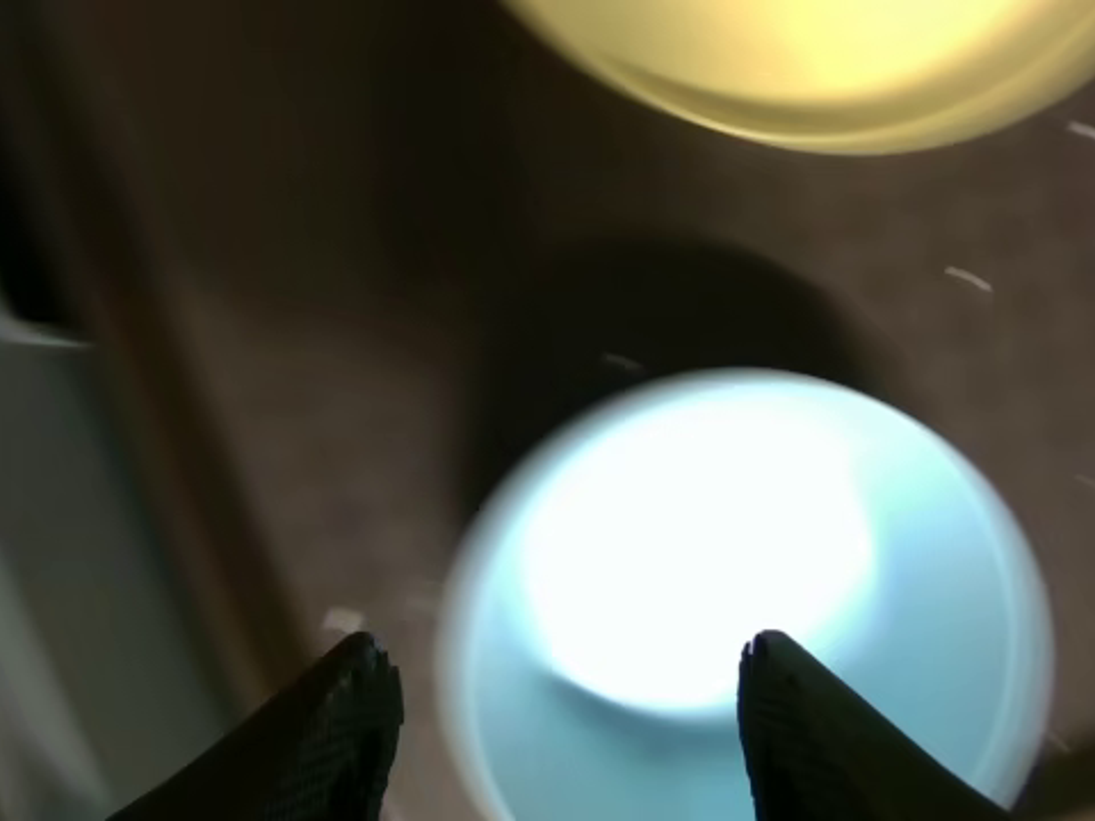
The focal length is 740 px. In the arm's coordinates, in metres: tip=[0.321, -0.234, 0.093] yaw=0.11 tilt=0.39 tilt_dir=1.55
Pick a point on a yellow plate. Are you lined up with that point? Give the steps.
Yellow plate: at (817, 76)
Where the gripper would land: (532, 517)
Offset right in the picture ≈ 0.069 m
Offset up in the picture ≈ 0.110 m
Picture right, in the arm's axes = (cos(yaw), sin(yaw)) = (cos(0.11), sin(0.11)) = (0.994, 0.110)
Picture up, in the arm's axes = (-sin(yaw), cos(yaw)) = (-0.110, 0.994)
Move = offset right × picture right + offset up × picture up = 0.069 × (0.994, 0.110) + 0.110 × (-0.110, 0.994) = (0.056, 0.117) m
New position = tip + move = (0.321, -0.234) + (0.056, 0.117) = (0.377, -0.117) m
Length of the move = √(0.056² + 0.117²) = 0.130 m
Lined up (within 0.02 m)? 0.130 ≥ 0.02, so no
